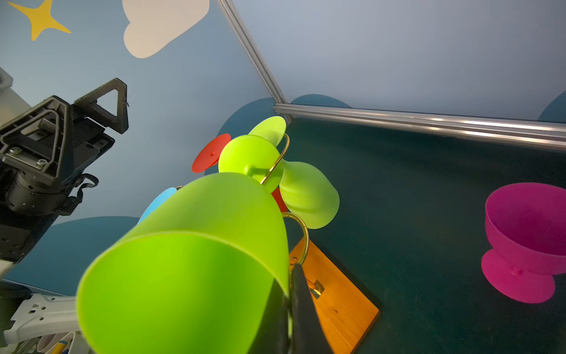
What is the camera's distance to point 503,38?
33.0cm

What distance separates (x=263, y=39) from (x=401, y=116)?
0.539 meters

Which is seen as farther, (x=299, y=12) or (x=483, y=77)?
(x=299, y=12)

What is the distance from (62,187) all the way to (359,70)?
0.644 metres

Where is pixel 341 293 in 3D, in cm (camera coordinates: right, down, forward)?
(11.2, 24.4, 39.4)

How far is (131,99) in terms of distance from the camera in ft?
2.063

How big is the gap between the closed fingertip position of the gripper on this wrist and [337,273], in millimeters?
383

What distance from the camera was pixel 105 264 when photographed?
0.263 feet

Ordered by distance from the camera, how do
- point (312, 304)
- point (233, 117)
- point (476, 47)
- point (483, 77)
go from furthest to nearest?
point (233, 117) → point (483, 77) → point (476, 47) → point (312, 304)

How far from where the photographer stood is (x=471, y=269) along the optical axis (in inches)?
13.23

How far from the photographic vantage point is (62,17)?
50.8 centimetres

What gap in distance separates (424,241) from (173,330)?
0.452 meters

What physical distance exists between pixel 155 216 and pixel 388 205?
500 mm

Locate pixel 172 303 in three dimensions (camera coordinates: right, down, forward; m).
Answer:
(-0.056, 0.065, 0.098)

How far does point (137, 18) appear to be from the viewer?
1.941 ft

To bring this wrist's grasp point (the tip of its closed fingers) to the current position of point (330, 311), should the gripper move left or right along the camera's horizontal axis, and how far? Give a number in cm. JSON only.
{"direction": "right", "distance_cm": 8.9}

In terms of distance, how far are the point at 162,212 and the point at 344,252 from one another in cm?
45.6

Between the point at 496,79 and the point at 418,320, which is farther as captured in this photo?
the point at 496,79

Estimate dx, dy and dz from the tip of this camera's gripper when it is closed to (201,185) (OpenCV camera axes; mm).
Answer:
(-40, -40, 3)

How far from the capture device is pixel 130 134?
647mm

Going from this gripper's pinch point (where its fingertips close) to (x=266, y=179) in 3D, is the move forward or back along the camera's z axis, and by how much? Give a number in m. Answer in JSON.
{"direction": "forward", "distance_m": 0.130}

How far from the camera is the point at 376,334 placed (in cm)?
34.5

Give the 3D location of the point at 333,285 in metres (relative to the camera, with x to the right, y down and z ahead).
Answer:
(0.100, 0.238, 0.409)

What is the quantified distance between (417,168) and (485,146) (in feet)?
0.455

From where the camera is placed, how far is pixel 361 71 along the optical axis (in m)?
0.553

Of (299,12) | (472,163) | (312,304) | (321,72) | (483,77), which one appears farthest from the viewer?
(321,72)

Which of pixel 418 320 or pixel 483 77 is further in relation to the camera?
pixel 483 77
